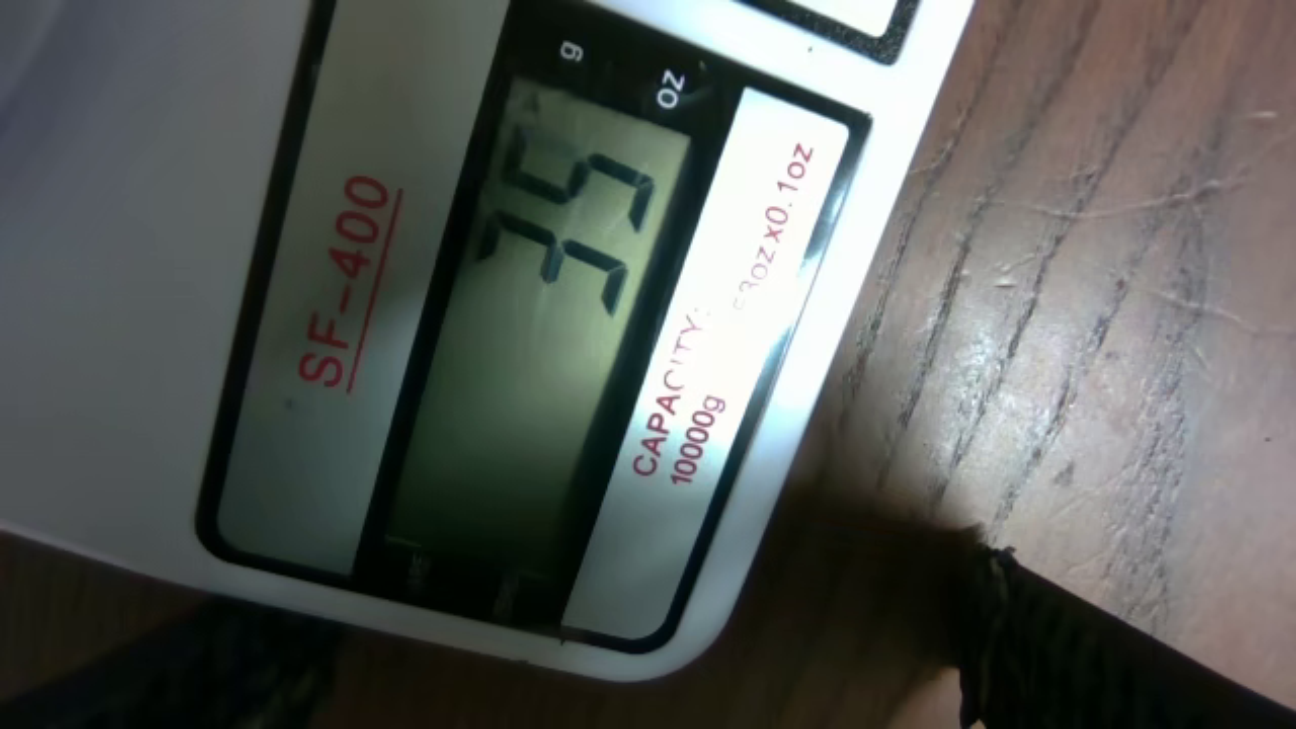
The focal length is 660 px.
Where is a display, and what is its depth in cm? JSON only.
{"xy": [588, 163], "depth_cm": 7.0}
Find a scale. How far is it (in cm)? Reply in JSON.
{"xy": [438, 250], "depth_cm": 7.0}
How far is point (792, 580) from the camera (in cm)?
9.5
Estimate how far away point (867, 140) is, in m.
0.071
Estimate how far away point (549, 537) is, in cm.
7.8
